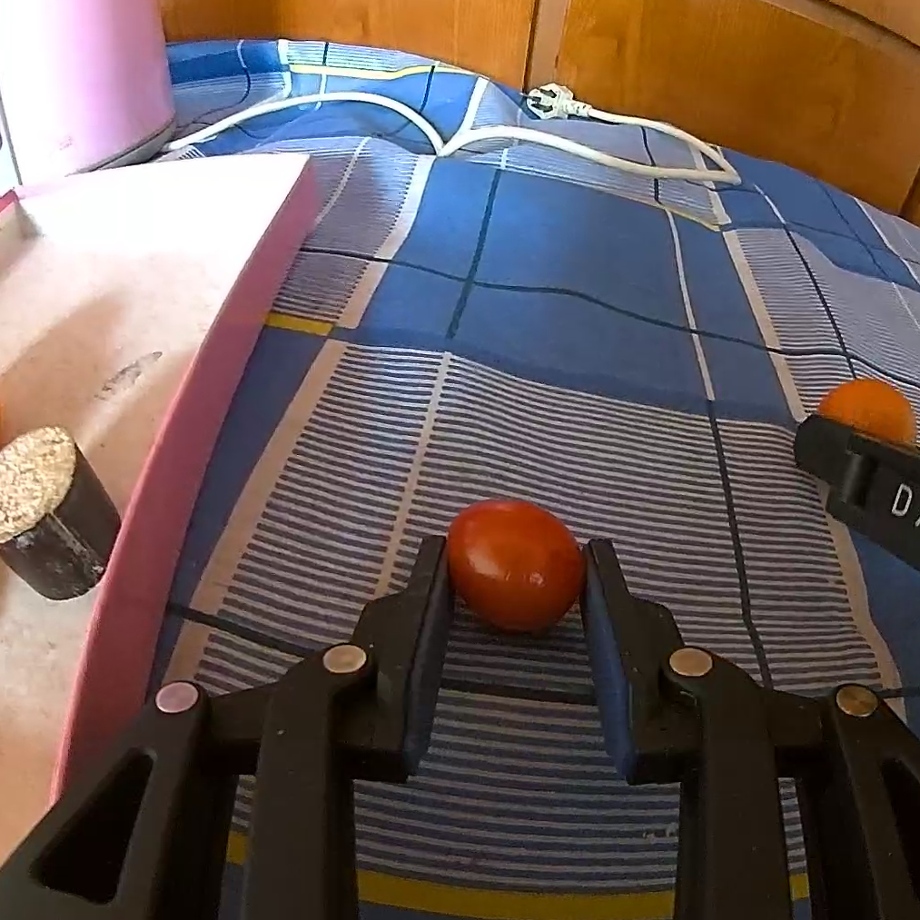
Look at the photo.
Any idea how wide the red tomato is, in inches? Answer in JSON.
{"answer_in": 1.1}

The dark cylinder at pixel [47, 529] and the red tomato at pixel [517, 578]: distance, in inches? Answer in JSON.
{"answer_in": 4.0}

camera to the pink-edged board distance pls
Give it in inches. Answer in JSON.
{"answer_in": 7.1}

